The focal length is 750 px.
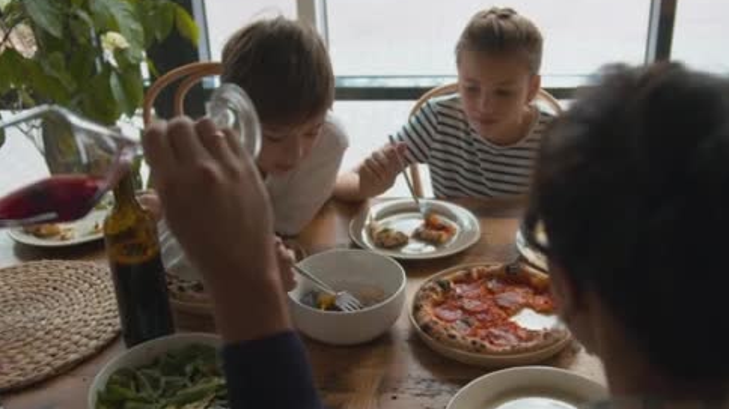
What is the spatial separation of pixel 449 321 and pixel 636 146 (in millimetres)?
648

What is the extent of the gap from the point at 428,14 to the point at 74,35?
4.30 feet

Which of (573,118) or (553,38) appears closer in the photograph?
(573,118)

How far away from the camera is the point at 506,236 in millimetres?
1471

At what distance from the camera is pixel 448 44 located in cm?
290

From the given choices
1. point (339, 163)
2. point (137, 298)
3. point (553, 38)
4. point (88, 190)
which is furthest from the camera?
point (553, 38)

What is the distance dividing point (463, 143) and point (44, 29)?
1.17 metres

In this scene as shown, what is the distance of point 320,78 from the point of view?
1.44 m

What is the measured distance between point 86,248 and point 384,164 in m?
0.67

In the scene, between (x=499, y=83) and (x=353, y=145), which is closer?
(x=499, y=83)

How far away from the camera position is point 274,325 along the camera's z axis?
2.40ft

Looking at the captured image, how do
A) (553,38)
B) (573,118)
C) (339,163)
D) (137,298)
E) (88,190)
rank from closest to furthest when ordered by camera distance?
1. (573,118)
2. (88,190)
3. (137,298)
4. (339,163)
5. (553,38)

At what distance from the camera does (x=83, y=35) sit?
2148mm

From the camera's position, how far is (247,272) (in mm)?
720

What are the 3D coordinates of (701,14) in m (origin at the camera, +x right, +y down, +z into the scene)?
(1.22, -0.69, 2.67)

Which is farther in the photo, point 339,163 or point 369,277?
point 339,163

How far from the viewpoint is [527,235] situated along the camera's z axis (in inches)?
28.8

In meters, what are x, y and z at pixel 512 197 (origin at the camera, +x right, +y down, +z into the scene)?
(0.33, -0.02, 1.65)

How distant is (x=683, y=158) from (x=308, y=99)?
96 centimetres

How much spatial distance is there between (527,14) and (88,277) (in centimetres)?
198

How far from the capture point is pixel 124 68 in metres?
2.18

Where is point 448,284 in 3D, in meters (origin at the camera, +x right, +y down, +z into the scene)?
(0.14, 0.14, 1.26)

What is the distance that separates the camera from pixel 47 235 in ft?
4.97
